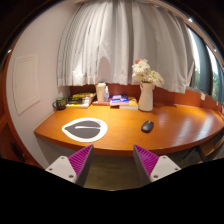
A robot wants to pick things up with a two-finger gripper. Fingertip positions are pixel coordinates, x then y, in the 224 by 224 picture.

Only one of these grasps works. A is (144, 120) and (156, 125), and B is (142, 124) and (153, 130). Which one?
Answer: B

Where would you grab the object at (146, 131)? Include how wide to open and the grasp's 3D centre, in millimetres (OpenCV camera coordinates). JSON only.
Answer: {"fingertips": [[140, 125], [153, 130]], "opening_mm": 85, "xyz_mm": [192, 88, 449]}

